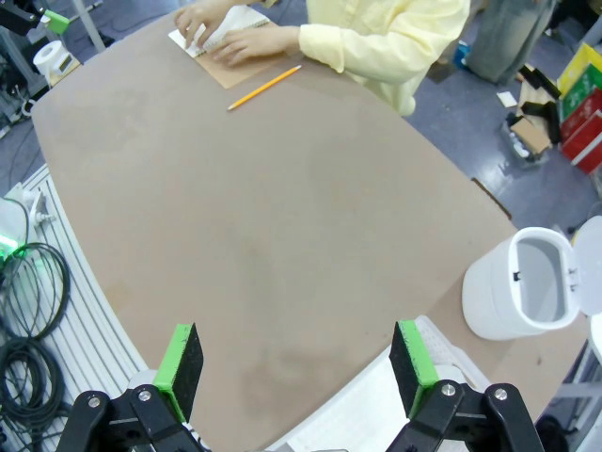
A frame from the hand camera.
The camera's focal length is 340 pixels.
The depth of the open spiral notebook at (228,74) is 63.0 cm.
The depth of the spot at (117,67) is 65.1 cm.
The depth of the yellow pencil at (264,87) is 61.1 cm.
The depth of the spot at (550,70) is 200.5 cm.
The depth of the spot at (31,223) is 63.5 cm.
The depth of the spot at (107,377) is 54.8 cm.
